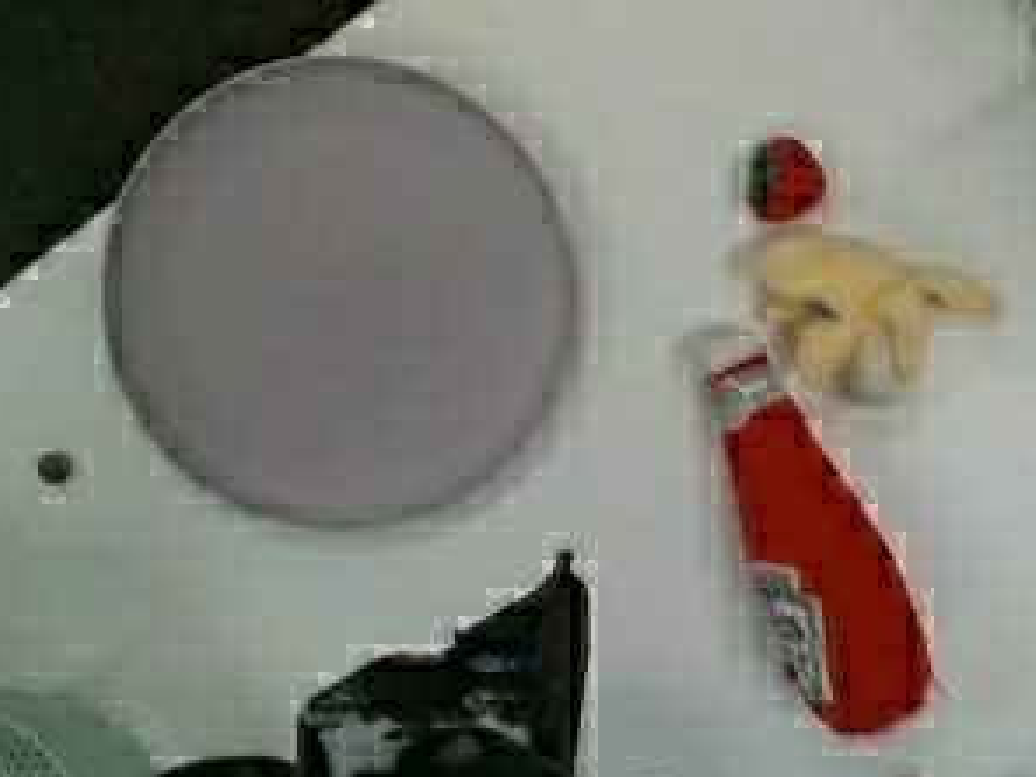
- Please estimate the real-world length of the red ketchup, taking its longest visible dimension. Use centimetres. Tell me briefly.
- About 19.5 centimeters, I think.
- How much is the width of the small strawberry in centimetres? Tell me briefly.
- The small strawberry: about 4.1 centimeters.
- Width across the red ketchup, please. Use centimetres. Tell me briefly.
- Best guess: 6.3 centimeters.
